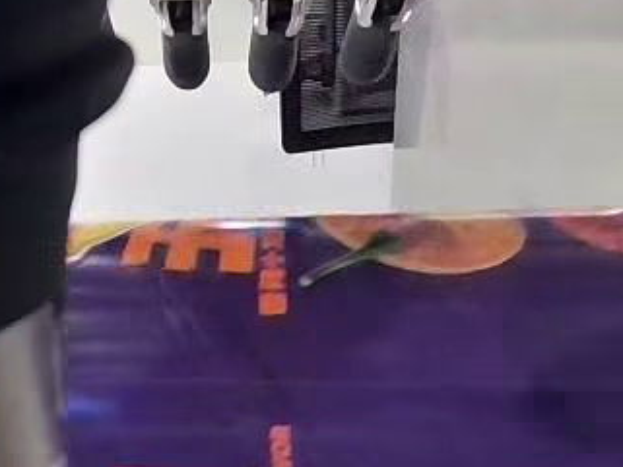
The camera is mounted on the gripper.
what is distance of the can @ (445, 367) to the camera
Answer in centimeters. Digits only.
10.4
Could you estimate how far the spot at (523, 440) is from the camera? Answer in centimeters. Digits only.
10.3
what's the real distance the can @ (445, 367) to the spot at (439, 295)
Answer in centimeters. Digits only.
1.2
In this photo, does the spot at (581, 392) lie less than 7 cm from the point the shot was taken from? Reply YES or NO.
NO
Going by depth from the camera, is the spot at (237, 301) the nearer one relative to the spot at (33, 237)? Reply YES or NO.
NO
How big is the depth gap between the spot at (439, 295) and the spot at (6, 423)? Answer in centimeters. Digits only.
4.6
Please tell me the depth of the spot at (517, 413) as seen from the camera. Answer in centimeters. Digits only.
10.3
